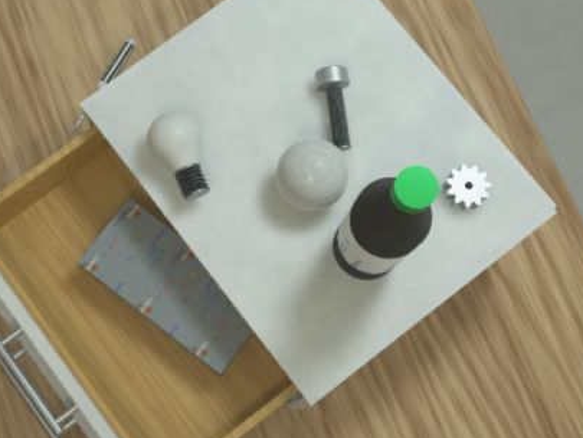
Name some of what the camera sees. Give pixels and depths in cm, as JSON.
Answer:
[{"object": "screwdriver", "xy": [113, 69], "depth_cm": 116.9}, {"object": "bulb", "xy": [179, 152], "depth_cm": 90.6}, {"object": "box", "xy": [166, 285], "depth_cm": 98.3}, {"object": "bottle", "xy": [386, 224], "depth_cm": 77.3}]

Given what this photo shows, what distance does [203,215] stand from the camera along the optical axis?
93.9 cm

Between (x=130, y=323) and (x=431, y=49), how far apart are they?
47.9cm

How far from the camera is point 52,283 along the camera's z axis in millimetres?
1015

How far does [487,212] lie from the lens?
960 millimetres

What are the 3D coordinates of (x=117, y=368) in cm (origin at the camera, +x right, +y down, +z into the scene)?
(-16.8, 14.4, 100.3)

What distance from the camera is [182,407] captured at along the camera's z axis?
1001 millimetres

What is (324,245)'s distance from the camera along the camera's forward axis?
942 millimetres

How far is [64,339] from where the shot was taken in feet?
3.293

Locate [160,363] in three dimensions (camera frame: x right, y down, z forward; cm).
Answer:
(-12.6, 14.0, 100.8)

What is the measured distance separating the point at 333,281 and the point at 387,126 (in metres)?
0.153

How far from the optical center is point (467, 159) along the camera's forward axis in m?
0.968

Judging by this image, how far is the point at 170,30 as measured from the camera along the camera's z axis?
119.7 centimetres
